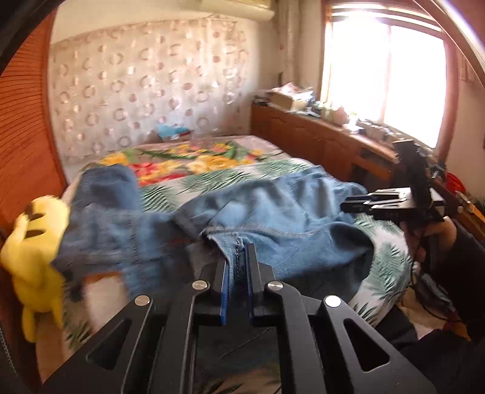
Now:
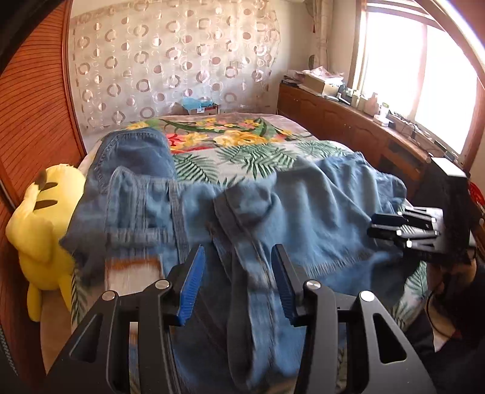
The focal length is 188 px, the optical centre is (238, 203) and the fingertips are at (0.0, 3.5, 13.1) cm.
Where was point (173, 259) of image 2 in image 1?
[135, 272]
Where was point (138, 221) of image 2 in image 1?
[106, 244]
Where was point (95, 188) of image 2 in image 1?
[76, 220]
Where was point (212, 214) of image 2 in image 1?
[167, 235]
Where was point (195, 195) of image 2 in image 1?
[151, 222]
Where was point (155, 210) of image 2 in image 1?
[118, 236]
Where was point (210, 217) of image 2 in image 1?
[164, 238]
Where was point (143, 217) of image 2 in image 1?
[110, 241]
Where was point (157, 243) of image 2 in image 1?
[121, 260]
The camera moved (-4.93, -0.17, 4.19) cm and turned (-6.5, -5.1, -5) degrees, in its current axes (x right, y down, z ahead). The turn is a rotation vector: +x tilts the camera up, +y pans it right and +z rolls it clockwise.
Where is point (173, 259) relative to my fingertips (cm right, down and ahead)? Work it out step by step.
Same point in image 1: (135, 272)
Lens distortion: too large to triangulate
Depth by eye: about 14.6 cm
Right of the camera: about -5.4 cm
Down from the camera: about 4.7 cm
From the fingertips = (right, down, depth) - fingertips = (-5.4, 4.7, 14.6) - (0.0, 3.5, 13.1) = (-5.4, 1.2, 1.5) cm
Between the fingers? no
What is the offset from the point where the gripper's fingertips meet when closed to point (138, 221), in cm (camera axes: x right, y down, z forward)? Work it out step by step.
Same point in image 1: (106, 244)
Lens distortion: too large to triangulate
Depth by eye: about 14.1 cm
Right of the camera: about -8.4 cm
Down from the camera: about 1.4 cm
From the fingertips = (right, down, depth) - fingertips = (-8.4, 1.4, 14.1) - (0.0, 3.5, 13.1) = (-8.4, -2.1, 1.0) cm
Between the fingers? no
